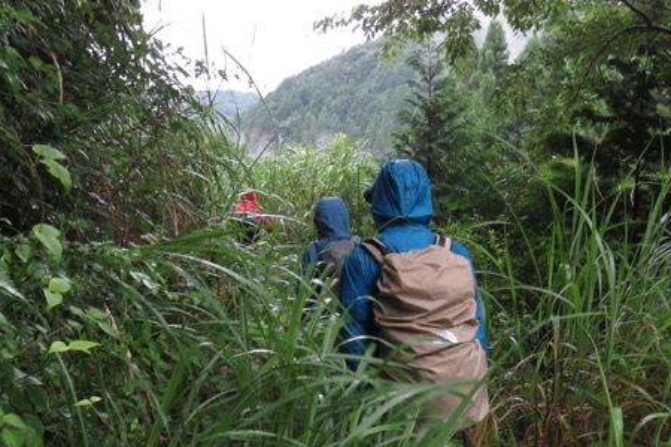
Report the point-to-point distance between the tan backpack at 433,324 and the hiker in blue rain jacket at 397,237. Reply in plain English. approx 0.32 metres
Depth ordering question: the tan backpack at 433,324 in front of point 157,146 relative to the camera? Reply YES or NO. YES
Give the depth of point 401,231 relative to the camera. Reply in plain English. Around 2.03 metres.
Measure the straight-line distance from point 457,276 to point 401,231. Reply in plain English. I'd say 0.26 metres.
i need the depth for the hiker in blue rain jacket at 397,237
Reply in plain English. I'd say 2.01 metres.
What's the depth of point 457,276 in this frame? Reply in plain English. Point 457,276 sits about 1.86 metres away.
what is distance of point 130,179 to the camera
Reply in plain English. Point 130,179 sits about 2.11 metres away.
